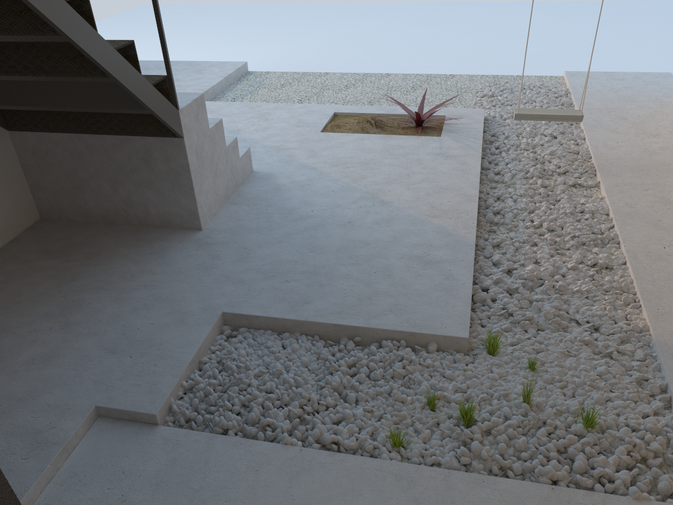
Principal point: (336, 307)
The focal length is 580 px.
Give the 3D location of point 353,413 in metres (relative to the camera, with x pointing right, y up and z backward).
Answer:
(0.07, -0.44, -2.38)

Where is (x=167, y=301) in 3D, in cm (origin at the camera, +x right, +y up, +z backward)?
(-86, 3, -296)

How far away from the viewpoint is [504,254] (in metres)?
3.42

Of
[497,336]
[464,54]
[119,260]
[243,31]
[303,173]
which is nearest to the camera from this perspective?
[497,336]

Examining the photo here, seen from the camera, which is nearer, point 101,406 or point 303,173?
point 101,406

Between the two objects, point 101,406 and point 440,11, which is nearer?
point 101,406

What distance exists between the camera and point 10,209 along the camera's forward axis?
140 inches

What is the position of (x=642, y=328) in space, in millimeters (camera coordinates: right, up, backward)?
(1448, -100, -2747)

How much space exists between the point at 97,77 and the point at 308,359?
1.58 meters

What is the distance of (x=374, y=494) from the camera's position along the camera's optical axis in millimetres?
2037

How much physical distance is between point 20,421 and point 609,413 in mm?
2356

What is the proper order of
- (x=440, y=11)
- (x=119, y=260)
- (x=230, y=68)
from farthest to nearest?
(x=440, y=11) → (x=230, y=68) → (x=119, y=260)

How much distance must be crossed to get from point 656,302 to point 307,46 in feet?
32.5

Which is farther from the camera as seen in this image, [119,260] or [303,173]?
[303,173]

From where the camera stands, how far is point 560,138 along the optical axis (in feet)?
15.8

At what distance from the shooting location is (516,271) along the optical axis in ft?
10.5

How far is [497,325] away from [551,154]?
2.34 meters

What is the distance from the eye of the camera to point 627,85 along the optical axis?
19.3 feet

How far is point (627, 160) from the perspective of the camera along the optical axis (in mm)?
4326

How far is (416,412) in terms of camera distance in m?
2.37

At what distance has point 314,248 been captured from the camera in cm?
333

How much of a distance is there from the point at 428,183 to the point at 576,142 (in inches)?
63.3

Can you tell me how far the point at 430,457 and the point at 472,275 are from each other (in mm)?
1174
